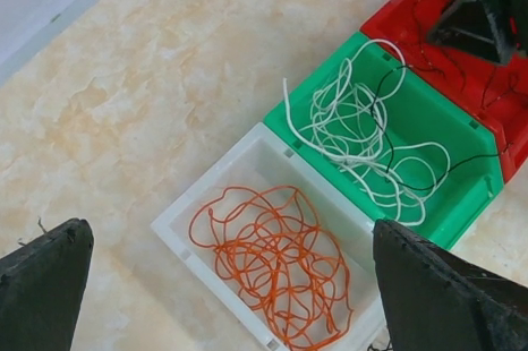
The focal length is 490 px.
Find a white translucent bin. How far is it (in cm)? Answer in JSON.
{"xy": [260, 164], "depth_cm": 40.6}
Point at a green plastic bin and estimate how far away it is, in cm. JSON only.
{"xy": [427, 119], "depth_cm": 41.1}
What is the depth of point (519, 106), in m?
0.472
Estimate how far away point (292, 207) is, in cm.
42.7
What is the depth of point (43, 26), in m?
0.520
